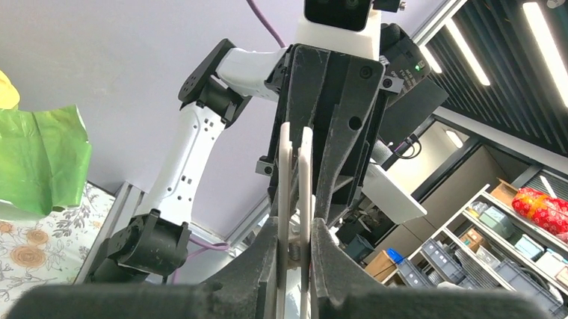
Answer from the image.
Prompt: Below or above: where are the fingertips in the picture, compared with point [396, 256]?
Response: above

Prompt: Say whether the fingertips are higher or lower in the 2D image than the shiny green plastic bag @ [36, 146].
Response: lower

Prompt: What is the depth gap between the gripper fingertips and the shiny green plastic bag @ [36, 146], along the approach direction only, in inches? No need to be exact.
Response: 5

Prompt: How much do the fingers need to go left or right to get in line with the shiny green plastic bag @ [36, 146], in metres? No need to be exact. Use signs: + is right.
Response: -0.23

